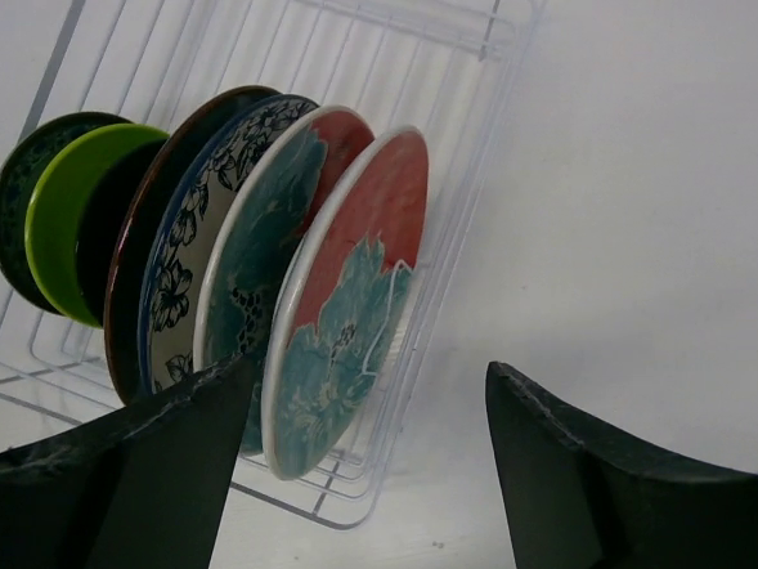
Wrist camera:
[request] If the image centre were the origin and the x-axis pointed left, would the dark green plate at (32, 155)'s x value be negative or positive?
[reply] Positive.
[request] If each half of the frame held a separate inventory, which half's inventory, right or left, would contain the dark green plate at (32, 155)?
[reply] Left.
